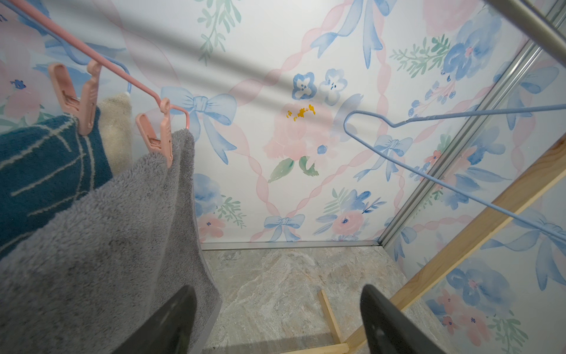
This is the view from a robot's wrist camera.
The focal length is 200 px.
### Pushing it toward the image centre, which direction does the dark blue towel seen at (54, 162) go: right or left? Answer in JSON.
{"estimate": "right"}

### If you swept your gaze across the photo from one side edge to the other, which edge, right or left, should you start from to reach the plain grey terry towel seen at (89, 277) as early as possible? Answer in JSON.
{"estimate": "left"}

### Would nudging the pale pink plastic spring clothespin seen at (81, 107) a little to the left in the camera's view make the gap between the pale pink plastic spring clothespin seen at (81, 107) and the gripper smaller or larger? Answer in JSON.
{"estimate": "larger"}

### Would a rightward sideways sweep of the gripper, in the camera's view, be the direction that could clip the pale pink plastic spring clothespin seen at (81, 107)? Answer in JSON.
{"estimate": "no"}

